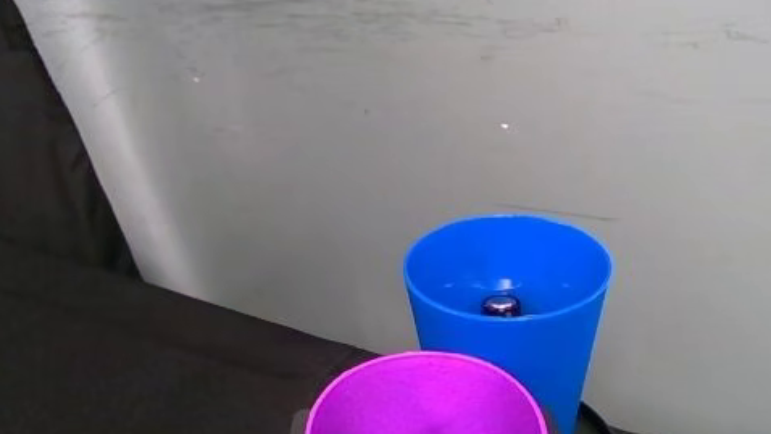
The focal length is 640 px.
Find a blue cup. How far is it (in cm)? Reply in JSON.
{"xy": [536, 260], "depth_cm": 23.8}
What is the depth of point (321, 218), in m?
0.810
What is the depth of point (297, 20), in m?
0.672
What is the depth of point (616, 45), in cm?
52.7
